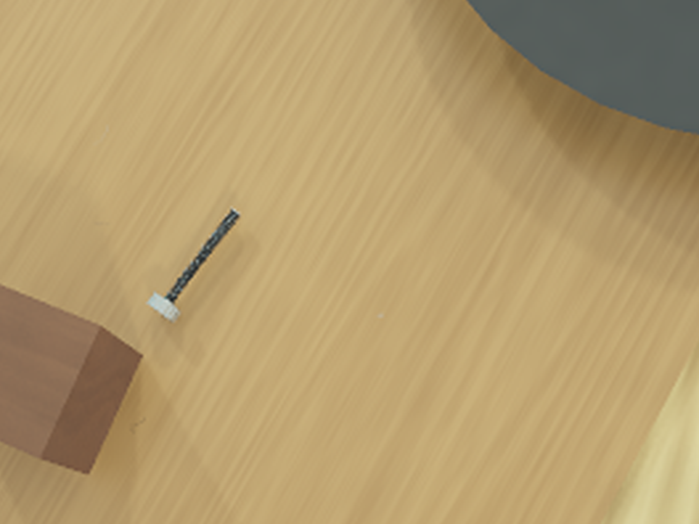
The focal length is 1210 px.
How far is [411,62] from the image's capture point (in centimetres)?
27.0

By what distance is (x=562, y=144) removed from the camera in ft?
0.855

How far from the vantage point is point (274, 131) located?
0.270 metres

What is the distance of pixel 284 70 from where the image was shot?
274 mm

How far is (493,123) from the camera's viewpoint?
0.264m

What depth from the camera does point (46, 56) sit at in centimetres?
28.2

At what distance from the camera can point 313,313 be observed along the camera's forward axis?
257mm

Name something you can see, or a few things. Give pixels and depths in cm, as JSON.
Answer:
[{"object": "block", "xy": [30, 377], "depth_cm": 23.1}, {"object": "bolt", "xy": [191, 271], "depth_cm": 25.8}]
